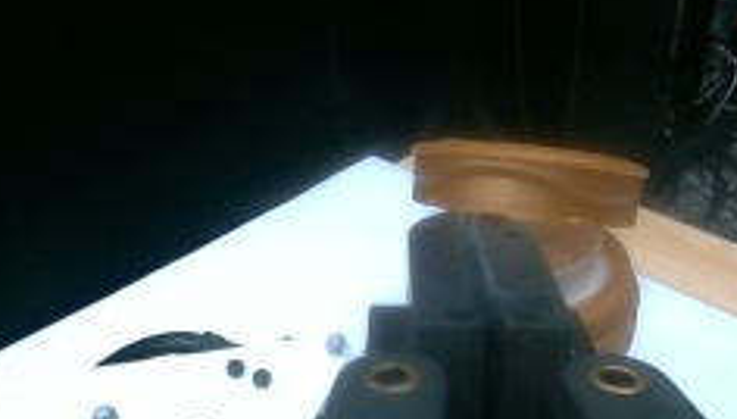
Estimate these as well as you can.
distance camera to the point at <335, 336> (centimetres) ... 18
closer to viewer the point at <270, 139> vs the point at <120, 35> ... point at <120, 35>
the point at <463, 29> depth value (centimetres) ... 137
the point at <535, 361> depth (from camera) (centimetres) ... 8
